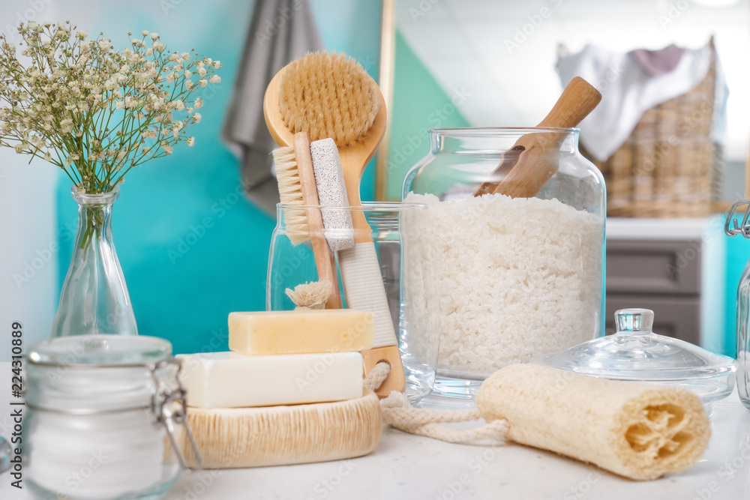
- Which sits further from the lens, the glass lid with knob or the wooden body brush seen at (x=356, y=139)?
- The wooden body brush, by depth.
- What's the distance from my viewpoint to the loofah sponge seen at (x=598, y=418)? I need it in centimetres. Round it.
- Roughly 63cm.
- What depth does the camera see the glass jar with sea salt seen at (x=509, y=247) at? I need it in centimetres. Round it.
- About 79cm from the camera.
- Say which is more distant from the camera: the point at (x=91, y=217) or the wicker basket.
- The wicker basket is the farther one.
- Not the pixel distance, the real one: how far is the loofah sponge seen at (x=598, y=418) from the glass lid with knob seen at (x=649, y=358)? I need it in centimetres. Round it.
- Estimated: 10cm.
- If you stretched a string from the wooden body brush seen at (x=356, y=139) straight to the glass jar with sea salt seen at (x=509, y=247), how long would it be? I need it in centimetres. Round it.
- ~15cm
